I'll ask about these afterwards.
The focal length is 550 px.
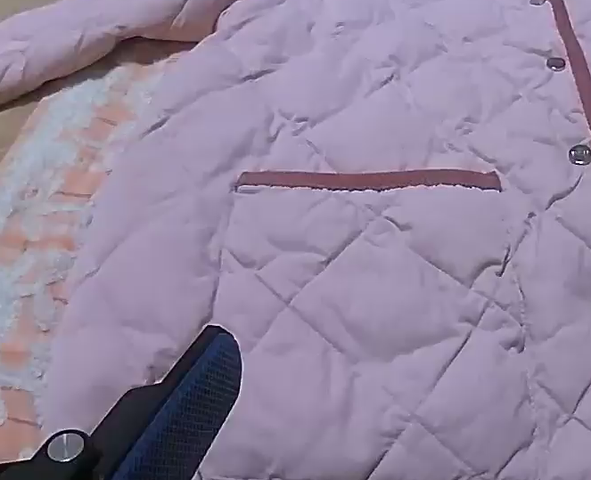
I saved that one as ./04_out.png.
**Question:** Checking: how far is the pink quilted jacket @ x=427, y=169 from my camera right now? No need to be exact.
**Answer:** approximately 29 cm

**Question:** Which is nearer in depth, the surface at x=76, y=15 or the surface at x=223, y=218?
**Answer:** the surface at x=223, y=218

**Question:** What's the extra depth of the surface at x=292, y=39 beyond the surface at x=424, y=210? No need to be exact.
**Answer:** approximately 12 cm

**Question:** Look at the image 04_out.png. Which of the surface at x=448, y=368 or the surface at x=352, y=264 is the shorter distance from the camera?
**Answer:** the surface at x=448, y=368

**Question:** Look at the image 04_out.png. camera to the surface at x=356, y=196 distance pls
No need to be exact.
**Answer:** approximately 28 cm

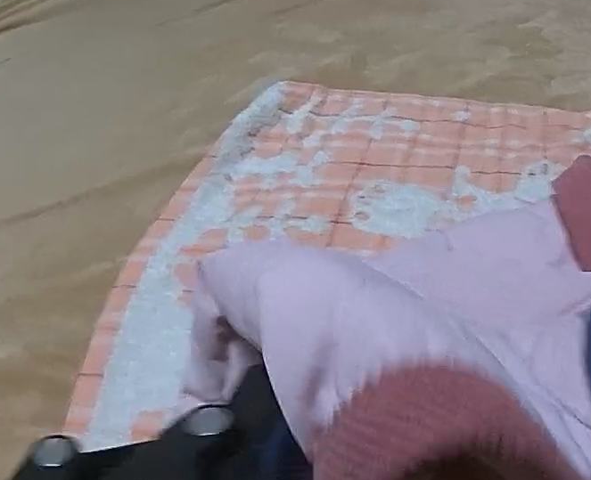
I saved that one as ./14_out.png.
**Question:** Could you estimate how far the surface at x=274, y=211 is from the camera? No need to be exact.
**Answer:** approximately 44 cm

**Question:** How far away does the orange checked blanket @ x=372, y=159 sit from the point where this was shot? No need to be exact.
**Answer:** approximately 47 cm

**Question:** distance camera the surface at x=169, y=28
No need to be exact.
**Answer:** approximately 76 cm

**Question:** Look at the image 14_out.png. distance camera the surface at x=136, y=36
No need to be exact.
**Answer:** approximately 76 cm

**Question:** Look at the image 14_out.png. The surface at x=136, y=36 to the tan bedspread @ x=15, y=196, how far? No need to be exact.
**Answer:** approximately 35 cm

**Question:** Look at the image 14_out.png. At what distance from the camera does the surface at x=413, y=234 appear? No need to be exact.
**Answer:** approximately 40 cm

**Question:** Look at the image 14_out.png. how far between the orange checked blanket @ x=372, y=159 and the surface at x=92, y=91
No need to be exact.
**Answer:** approximately 40 cm

